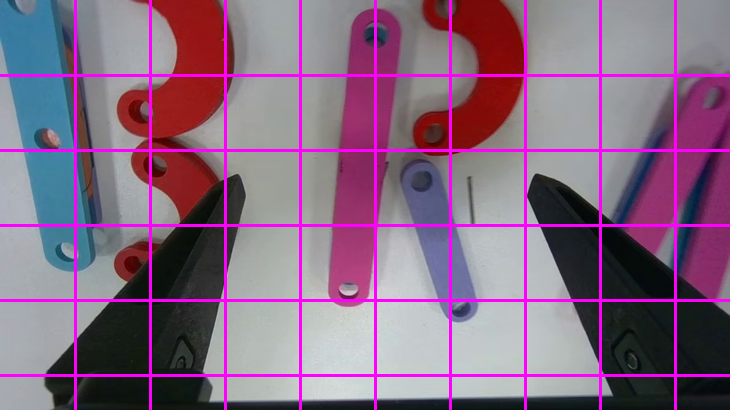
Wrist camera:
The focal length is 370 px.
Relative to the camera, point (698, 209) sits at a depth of 17.2 cm.
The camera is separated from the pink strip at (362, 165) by 15.7 cm.
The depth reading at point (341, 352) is 20.0 cm.
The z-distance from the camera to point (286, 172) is 16.7 cm.
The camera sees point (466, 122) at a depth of 15.7 cm.
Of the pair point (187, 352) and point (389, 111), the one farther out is point (389, 111).
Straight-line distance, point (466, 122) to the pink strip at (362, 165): 4.8 cm.
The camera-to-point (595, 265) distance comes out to 8.7 cm.
